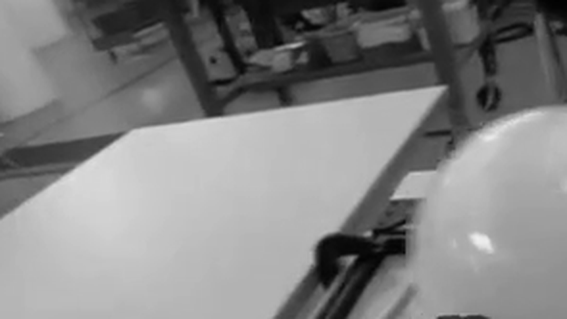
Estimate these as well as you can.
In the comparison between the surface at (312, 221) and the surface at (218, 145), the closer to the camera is the surface at (312, 221).
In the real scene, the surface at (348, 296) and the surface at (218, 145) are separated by 0.63 m, point to point.
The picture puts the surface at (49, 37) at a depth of 6.06 m.
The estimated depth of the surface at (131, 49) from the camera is 6.32 m.
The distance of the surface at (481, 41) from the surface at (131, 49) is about 4.35 m.
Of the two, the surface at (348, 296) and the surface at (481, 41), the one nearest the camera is the surface at (348, 296).
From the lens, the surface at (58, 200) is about 1.20 m away.
